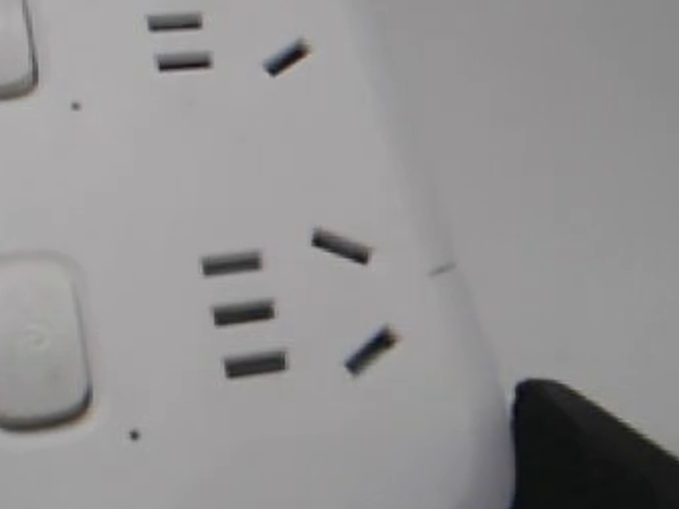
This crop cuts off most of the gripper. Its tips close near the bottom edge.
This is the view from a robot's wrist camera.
how much further does the gripper need to advance to be level with the power strip located at <180, 150>
Report lengths in cm. Return JSON.
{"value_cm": 2}
Along the hand's up/down axis, how far is the power strip located at <180, 150> from the gripper's pointing line, in cm? Return JSON. Count up as positive.
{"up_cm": 4}
